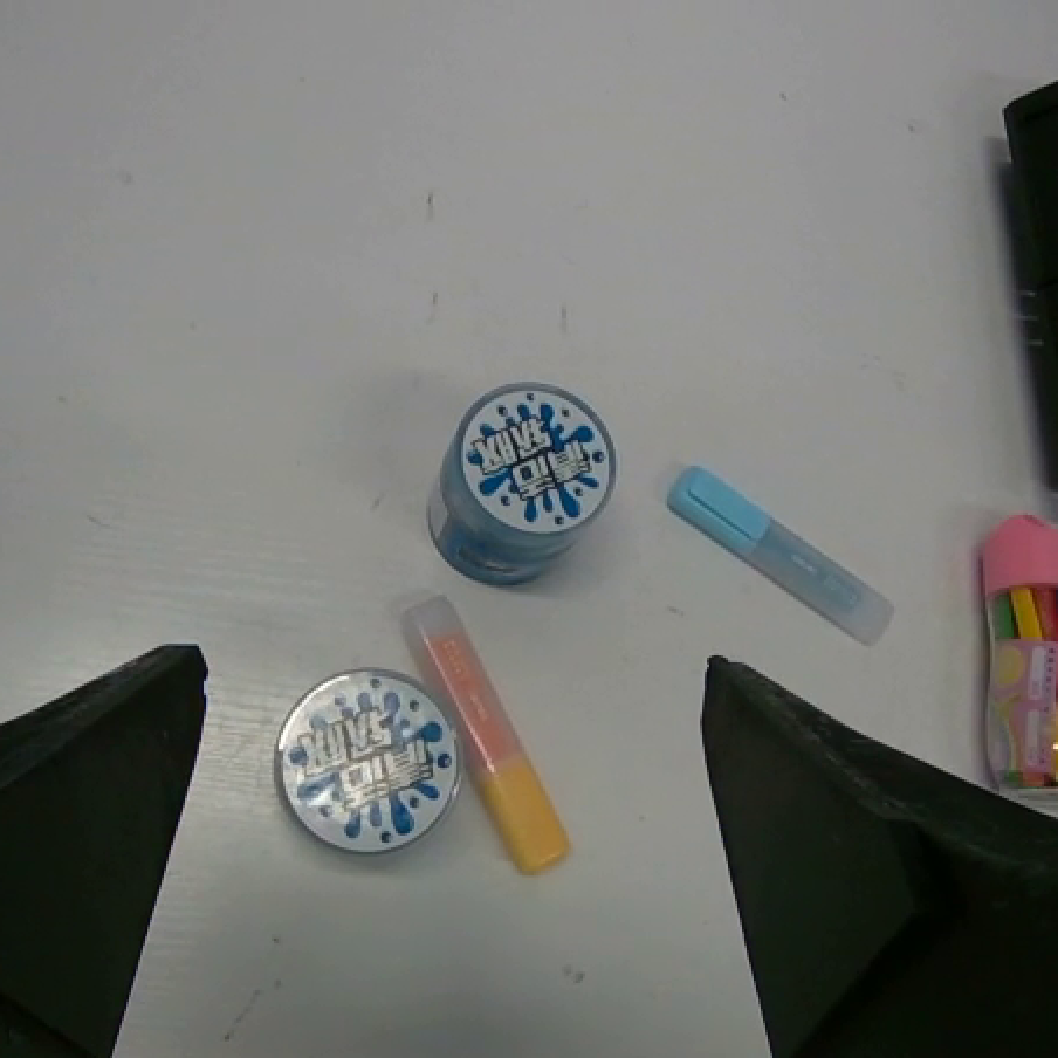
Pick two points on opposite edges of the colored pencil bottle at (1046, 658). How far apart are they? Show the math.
True size ~ 12.6 cm
Edges: (1045, 525), (1049, 798)
Size in pixels = sqrt((1049 - 1045)**2 + (798 - 525)**2) = 273 px
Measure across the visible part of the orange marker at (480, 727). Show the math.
True size ~ 11.6 cm
Edges: (419, 605), (549, 865)
Size in pixels = sqrt((549 - 419)**2 + (865 - 605)**2) = 291 px
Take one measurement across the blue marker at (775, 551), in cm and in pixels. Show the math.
True size ~ 12.1 cm
Edges: (677, 480), (884, 629)
Size in pixels = sqrt((884 - 677)**2 + (629 - 480)**2) = 255 px
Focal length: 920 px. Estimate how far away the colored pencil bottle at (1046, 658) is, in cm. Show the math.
Distance = focal length * true size / size in pixels = 920 * 12.6 / 273 = 42.5 cm
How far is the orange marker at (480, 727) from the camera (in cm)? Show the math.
Distance = focal length * true size / size in pixels = 920 * 11.6 / 291 = 36.7 cm
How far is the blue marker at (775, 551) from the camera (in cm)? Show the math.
Distance = focal length * true size / size in pixels = 920 * 12.1 / 255 = 43.7 cm
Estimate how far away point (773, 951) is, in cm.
11.1
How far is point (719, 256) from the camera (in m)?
0.477
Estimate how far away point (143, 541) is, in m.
0.379
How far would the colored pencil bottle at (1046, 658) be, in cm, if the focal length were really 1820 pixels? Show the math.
Distance = focal length * true size / size in pixels = 1820 * 12.6 / 273 = 84.0 cm
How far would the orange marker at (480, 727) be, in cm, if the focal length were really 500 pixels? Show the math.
Distance = focal length * true size / size in pixels = 500 * 11.6 / 291 = 19.9 cm
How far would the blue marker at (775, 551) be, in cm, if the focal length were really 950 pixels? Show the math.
Distance = focal length * true size / size in pixels = 950 * 12.1 / 255 = 45.1 cm
